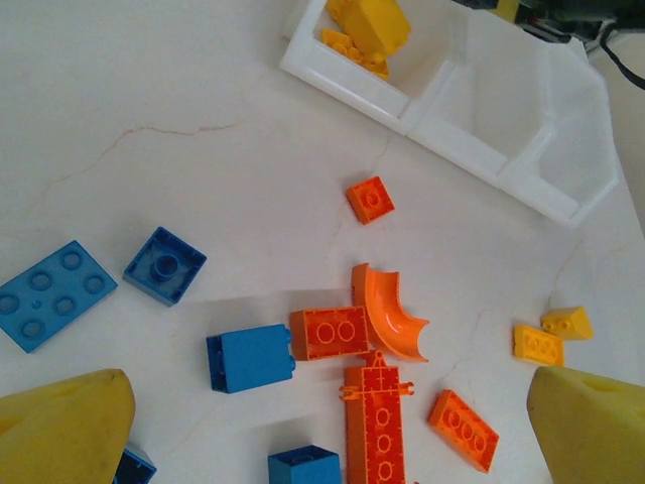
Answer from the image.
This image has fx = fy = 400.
Q: Shifting my gaze from the orange arch to the blue brick at x=54, y=291 in this shot, do my eyes move right or left?
A: left
Q: Going left to right through the image, is the orange arch the first of the orange arch and the blue brick at x=54, y=291 you would count?
A: no
Q: If only the orange brick at x=454, y=418 can be moved, which way, left or right, should it go in the camera image to line up with the gripper?
A: left
Q: Using top-left origin pixel coordinates, which of the orange arch or the orange brick at x=454, y=418 has the maximum vertical coordinate?
A: the orange brick
Q: Would the orange arch need a longer hook than the blue brick at x=54, y=291 to pull it in to the camera?
A: yes
